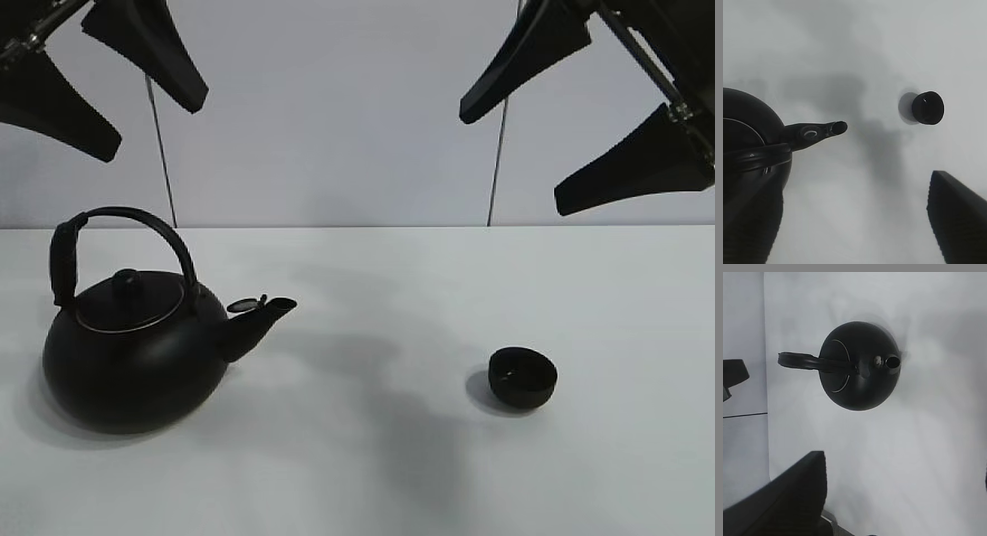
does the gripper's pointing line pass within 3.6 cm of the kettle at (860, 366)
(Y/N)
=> N.
